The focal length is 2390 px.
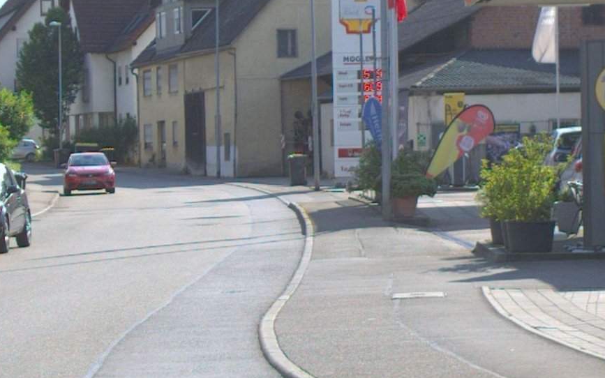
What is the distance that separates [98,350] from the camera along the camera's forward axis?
1786 cm

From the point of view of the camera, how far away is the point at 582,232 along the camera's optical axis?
3169 cm

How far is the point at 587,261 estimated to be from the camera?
27.4m

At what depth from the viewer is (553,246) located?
29276 millimetres

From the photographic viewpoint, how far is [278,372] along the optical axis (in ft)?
51.9

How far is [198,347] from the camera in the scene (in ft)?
59.7

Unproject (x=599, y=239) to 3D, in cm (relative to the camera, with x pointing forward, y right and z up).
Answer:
(3018, 372, -63)

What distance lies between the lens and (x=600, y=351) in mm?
16023

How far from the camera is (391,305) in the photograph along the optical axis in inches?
850

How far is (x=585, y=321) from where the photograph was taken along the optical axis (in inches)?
748
